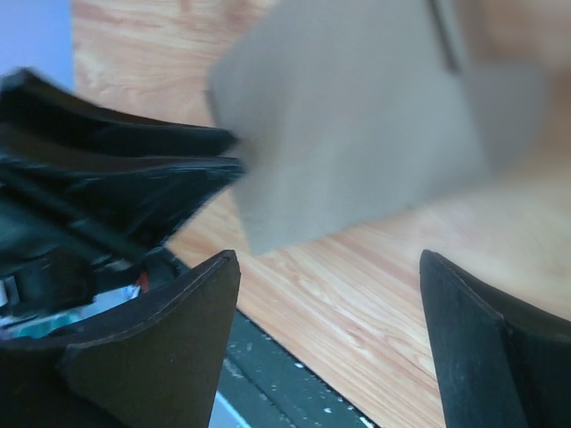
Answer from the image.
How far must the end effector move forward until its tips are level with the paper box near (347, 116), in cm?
8.1 centimeters
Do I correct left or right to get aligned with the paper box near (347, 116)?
right
